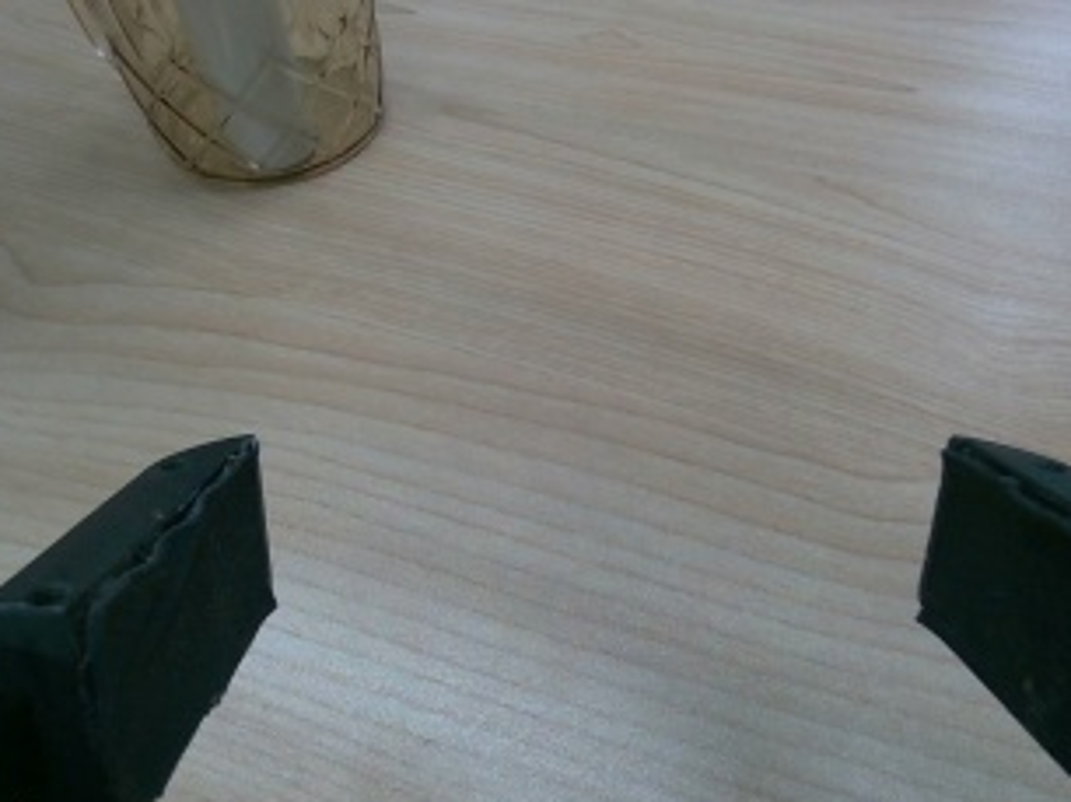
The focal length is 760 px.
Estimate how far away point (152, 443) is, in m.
0.17
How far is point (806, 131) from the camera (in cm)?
23.2
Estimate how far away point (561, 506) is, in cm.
15.8
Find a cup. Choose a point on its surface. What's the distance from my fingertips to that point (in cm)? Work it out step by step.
Where the fingertips would meet: at (586, 478), depth ≈ 11.2 cm
Cup: at (253, 75), depth ≈ 19.7 cm
Ahead = object depth - fingertip depth = 19.7 - 11.2 = 8.5 cm
Right of the fingertips ≈ -8.0 cm
Down from the fingertips ≈ -9.9 cm
Total distance = √(ahead² + right² + down²) = √(8.5² + (-8.0)² + (-9.9)²) = 15.3 cm
